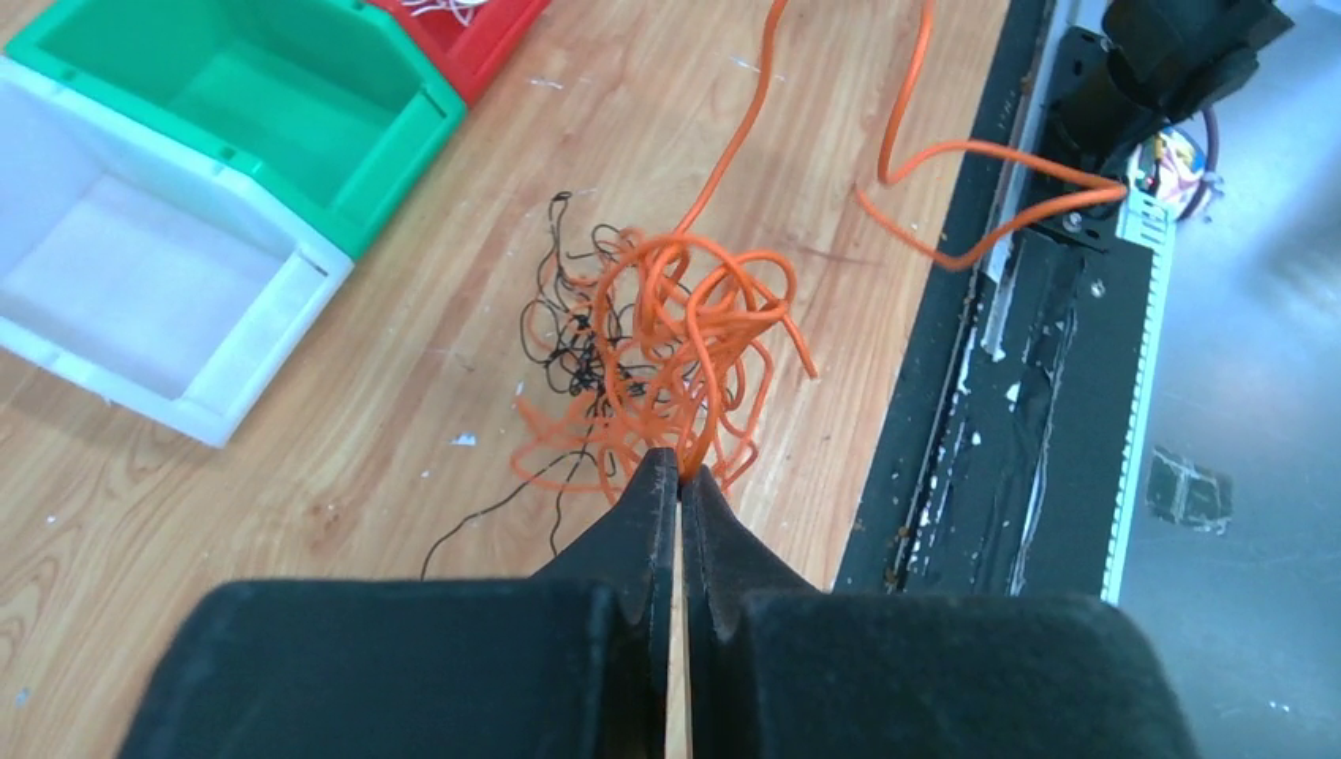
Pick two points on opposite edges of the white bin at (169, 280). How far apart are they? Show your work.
Real size ≈ 12.2 cm
Edge pixels: (69, 379), (183, 147)
Apparent size = sqrt((183 - 69)^2 + (379 - 147)^2) = 258 px
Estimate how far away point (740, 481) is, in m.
0.401
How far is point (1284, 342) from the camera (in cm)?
48.3
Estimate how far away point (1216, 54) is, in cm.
39.0
